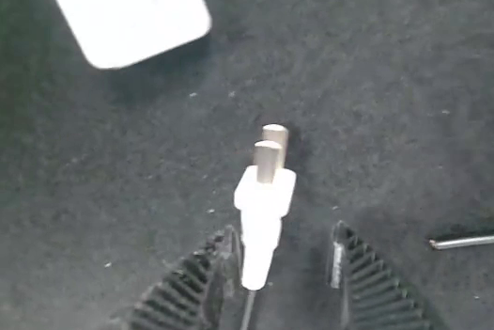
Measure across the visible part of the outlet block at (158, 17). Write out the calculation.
Actual span ≈ 3.8 cm
Edges: (64, 17), (210, 17)
Apparent span = 210 − 64 = 146 px
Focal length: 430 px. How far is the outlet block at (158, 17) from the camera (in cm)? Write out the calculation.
Distance = focal length × actual span ÷ apparent span = 430 × 3.8 ÷ 146 = 11.2 cm
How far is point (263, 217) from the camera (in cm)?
11.5
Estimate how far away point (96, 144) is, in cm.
12.7
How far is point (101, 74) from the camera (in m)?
0.121
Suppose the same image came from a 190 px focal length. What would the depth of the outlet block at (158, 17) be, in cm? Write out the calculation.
Distance = focal length × actual span ÷ apparent span = 190 × 3.8 ÷ 146 = 4.9 cm
